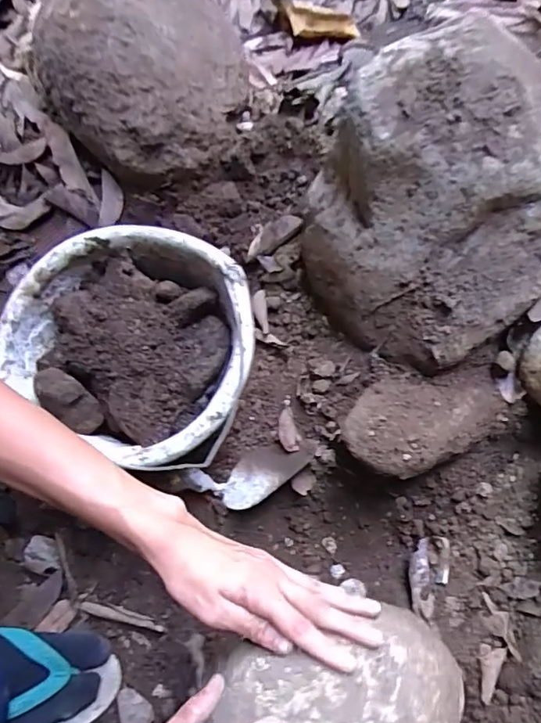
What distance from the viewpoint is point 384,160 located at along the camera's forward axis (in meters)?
0.49

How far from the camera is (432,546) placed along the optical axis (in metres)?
0.56

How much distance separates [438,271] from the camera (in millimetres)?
510

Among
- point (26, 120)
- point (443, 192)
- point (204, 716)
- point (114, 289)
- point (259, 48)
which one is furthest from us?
point (259, 48)

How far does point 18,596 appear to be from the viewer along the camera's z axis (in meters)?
0.56

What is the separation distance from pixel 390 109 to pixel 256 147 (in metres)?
0.28

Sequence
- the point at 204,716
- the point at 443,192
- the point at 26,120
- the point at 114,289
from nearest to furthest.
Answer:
the point at 204,716 → the point at 443,192 → the point at 114,289 → the point at 26,120

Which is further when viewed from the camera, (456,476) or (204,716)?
(456,476)

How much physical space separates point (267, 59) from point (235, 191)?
28.6 centimetres

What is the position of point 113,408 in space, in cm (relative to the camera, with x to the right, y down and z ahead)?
(-15.6, 4.9, 51.4)

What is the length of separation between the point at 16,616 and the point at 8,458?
288 mm

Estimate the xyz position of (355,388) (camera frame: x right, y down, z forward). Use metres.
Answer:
(0.098, 0.032, 0.584)

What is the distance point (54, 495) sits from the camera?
0.38m

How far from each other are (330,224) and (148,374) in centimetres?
26.1

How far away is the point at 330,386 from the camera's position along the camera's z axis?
1.967ft

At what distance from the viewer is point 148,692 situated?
546 mm

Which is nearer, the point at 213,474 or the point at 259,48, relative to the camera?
the point at 213,474

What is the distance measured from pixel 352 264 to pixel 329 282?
0.05 m

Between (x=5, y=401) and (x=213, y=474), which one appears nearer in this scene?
(x=5, y=401)

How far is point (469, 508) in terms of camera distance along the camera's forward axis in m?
0.56

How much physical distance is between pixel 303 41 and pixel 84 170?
0.41 meters

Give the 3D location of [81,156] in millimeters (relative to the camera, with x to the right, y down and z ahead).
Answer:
(-257, -278, 740)

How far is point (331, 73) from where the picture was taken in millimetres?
787
